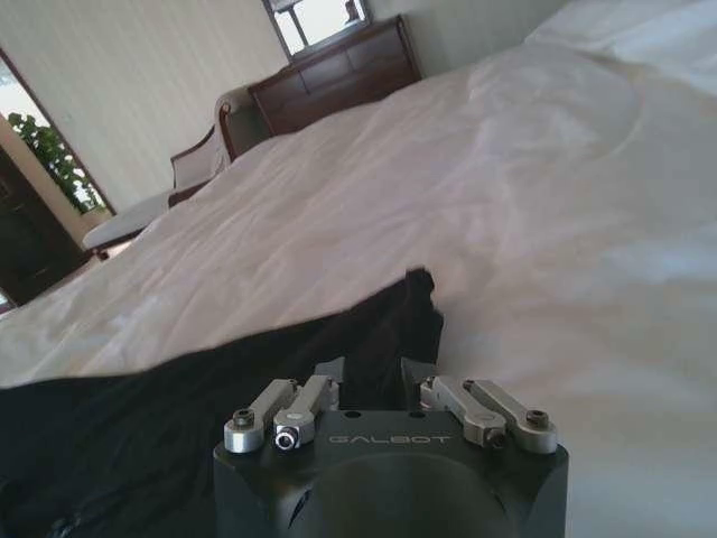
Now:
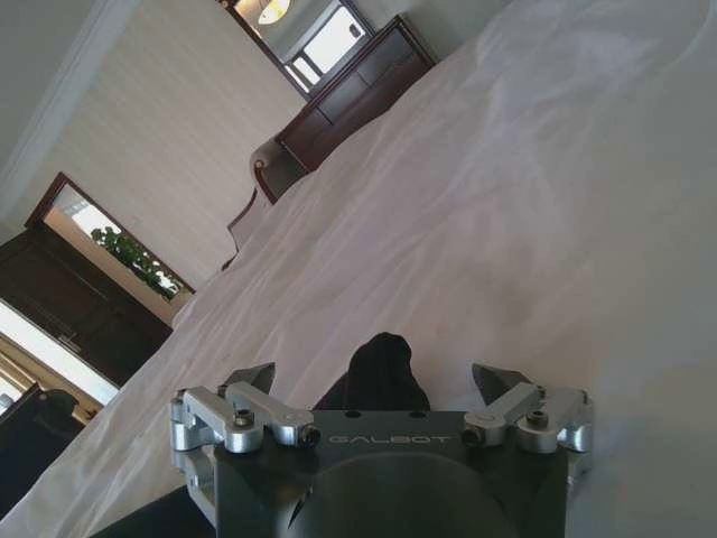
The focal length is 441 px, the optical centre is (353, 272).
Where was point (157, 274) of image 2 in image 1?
[74, 183]
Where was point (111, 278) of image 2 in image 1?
[22, 172]
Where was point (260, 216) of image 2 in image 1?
[208, 158]
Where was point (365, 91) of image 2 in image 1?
[348, 74]
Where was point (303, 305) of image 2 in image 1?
[302, 243]
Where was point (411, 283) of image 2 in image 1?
[405, 245]
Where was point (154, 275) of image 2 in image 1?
[70, 183]
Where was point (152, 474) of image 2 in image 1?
[155, 340]
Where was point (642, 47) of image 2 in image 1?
[590, 138]
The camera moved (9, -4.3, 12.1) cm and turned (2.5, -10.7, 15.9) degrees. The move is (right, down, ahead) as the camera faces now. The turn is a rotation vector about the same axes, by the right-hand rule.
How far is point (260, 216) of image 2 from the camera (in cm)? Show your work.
Same point in image 1: (208, 158)
Lens distortion: small
Corrected for the turn = (208, 158) rotated by (-2.5, 10.7, -15.9) degrees = (273, 213)
Shift in x = 273 - 260 = 13 px
Pixels from centre = 273 - 353 = -80 px
Depth = (focal length * move right - pixels from centre * move ahead) / shift = (441 * 9 - (-80) * 12.1) / 13 = (3969 - (-968)) / 13 = 4937 / 13 = 379.8 cm
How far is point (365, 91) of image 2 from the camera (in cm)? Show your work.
Same point in image 1: (348, 74)
Lens distortion: small
Corrected for the turn = (348, 74) rotated by (-2.5, 10.7, -15.9) degrees = (378, 93)
Shift in x = 378 - 365 = 13 px
Pixels from centre = 378 - 353 = 25 px
Depth = (focal length * move right - pixels from centre * move ahead) / shift = (441 * 9 - 25 * 12.1) / 13 = (3969 - 302.5) / 13 = 3666.5 / 13 = 282.0 cm
